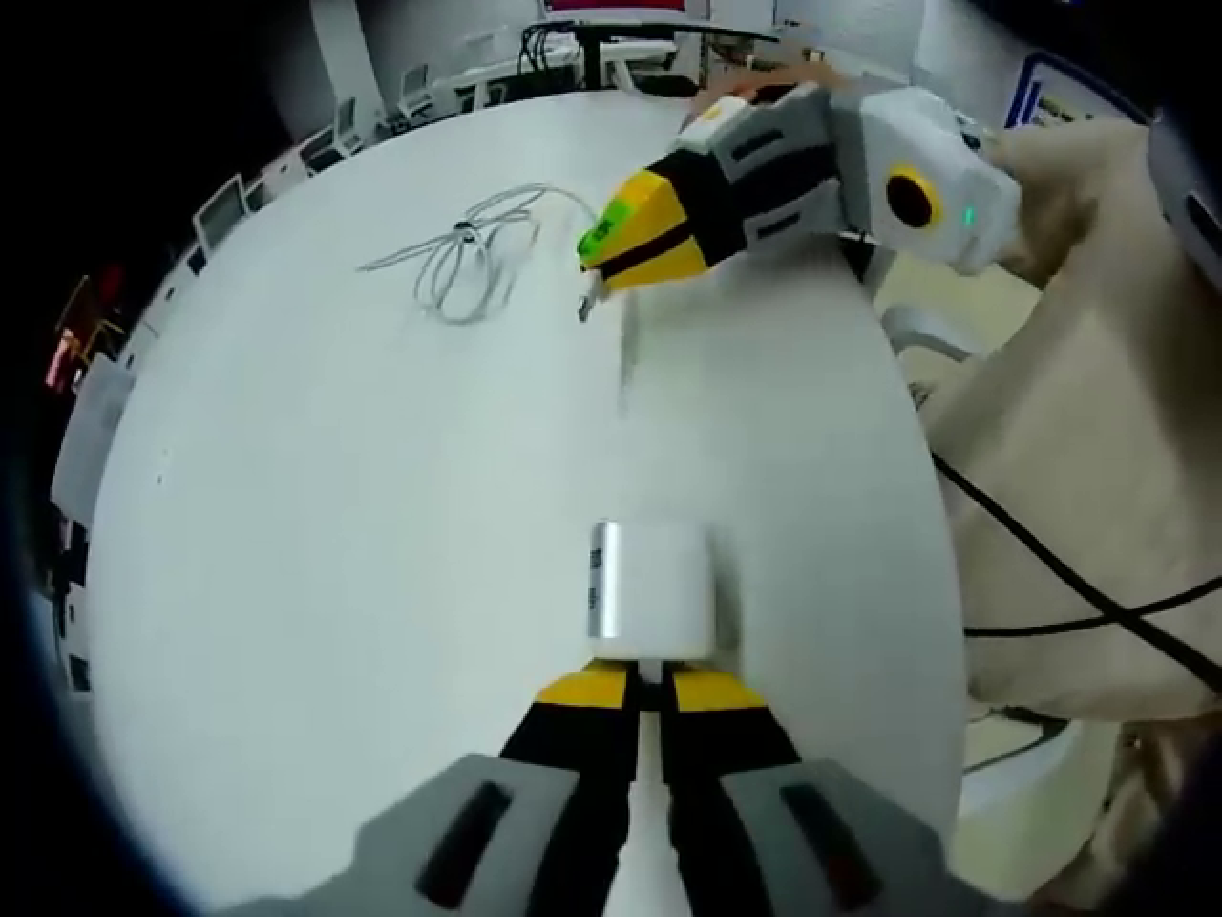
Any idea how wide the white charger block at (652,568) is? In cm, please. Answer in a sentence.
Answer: To grasp the white charger block at (652,568), the gripper must open about 3.1 cm.
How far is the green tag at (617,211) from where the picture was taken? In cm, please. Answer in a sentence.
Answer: From the lens, the green tag at (617,211) is about 13.4 cm away.
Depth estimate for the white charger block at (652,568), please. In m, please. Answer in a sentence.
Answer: The depth of the white charger block at (652,568) is 0.098 m.
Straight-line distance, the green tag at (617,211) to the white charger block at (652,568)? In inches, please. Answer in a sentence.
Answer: The vector from the green tag at (617,211) to the white charger block at (652,568) has a length of 5.2 in.
